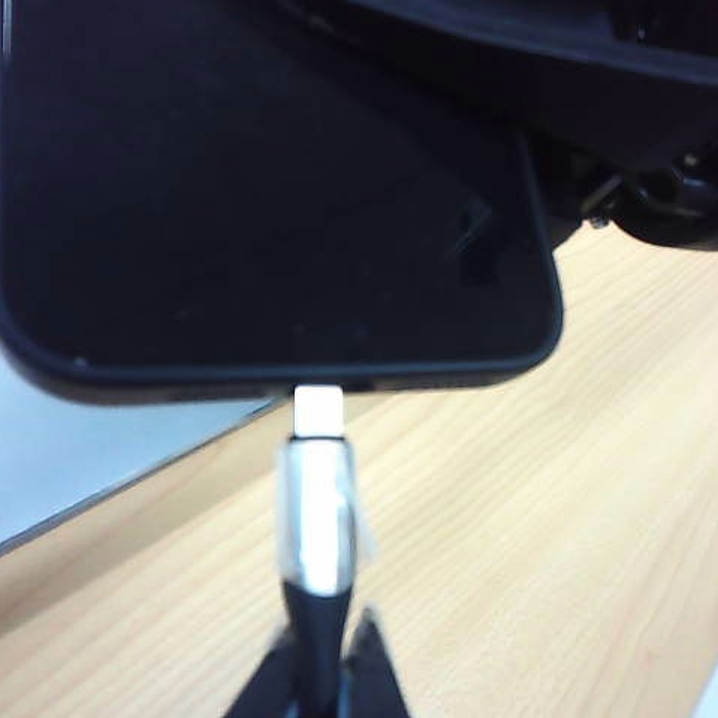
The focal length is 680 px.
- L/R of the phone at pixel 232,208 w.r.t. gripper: left
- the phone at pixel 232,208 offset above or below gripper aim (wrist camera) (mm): 54 up
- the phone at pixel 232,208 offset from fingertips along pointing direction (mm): 21
